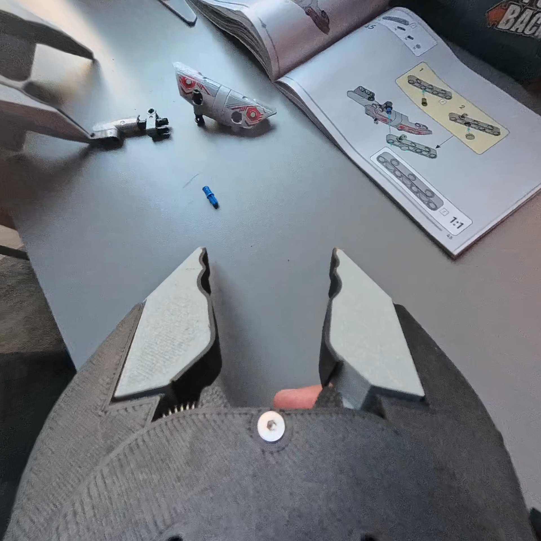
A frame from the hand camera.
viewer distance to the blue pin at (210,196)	167 millimeters
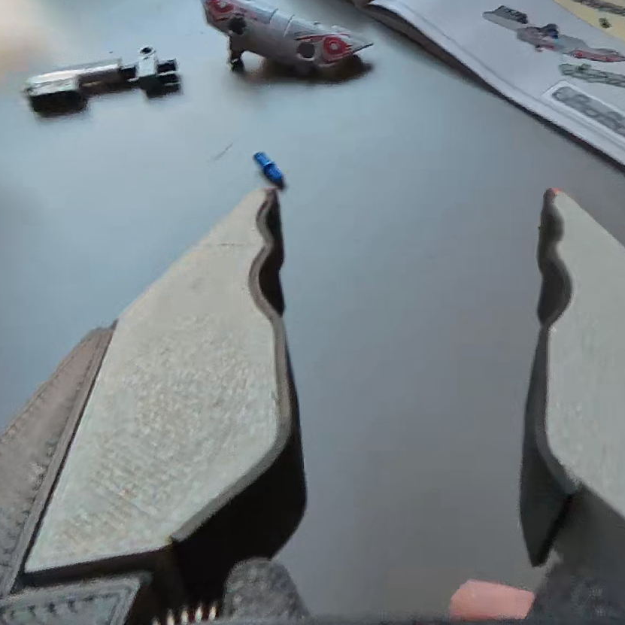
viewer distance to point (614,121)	229 millimeters
